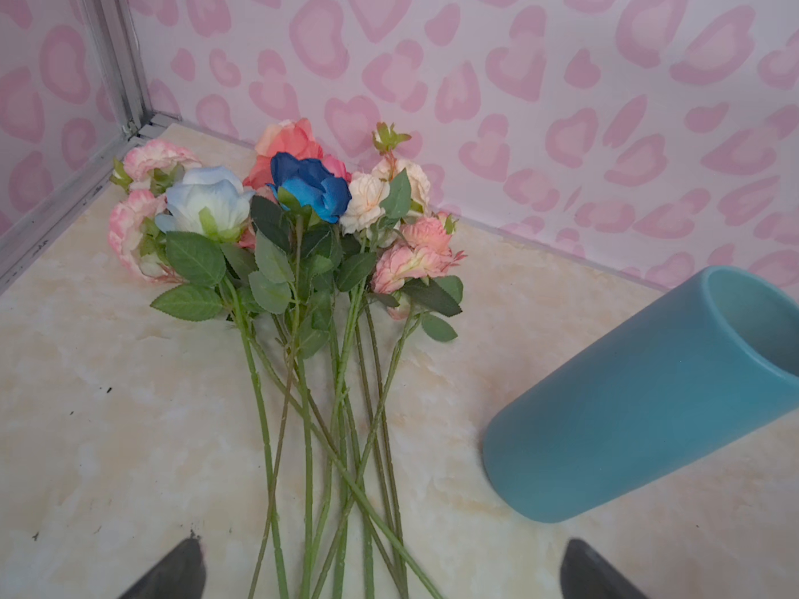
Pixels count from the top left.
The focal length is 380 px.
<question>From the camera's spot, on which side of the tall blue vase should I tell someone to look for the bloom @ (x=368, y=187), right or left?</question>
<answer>Left</answer>
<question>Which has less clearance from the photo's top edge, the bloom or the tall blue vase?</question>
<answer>The bloom</answer>
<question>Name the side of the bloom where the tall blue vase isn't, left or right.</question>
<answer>Left</answer>
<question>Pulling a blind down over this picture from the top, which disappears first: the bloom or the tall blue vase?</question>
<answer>The bloom</answer>
